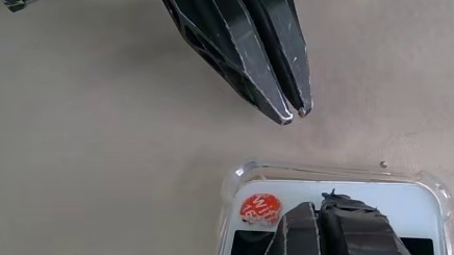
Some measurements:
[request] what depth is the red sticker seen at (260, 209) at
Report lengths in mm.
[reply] It's roughly 107 mm from the lens.
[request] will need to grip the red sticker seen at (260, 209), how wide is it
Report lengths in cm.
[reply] Around 1.1 cm across.
